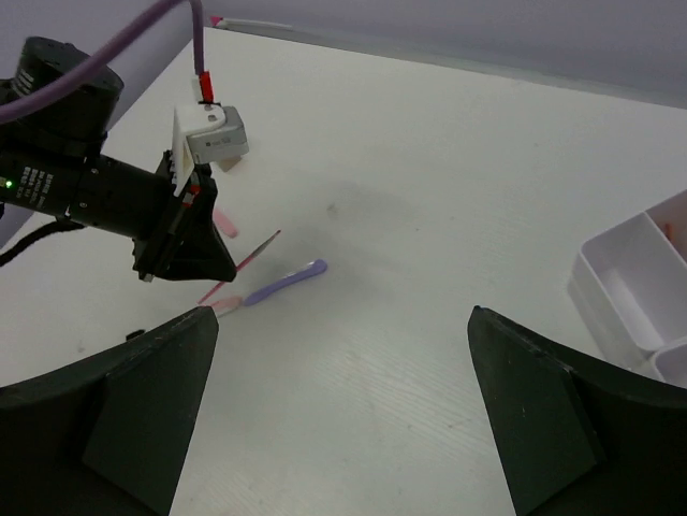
The 3D distance between the pink pencil located at 246,260 and the white compartment tray located at 628,285 comes to 39.1 cm.
The vector from pixel 594,76 to the purple pencil located at 284,282 has a length of 44.9 cm.
The pink pencil located at 246,260 has a depth from the camera of 50.6 cm.
The range from the camera to pixel 453,46 is 58.4 cm.
Looking at the white compartment tray located at 628,285 and the purple pencil located at 284,282, the camera sits closer to the white compartment tray.
The distance from pixel 573,34 to pixel 265,455 is 56.4 cm.
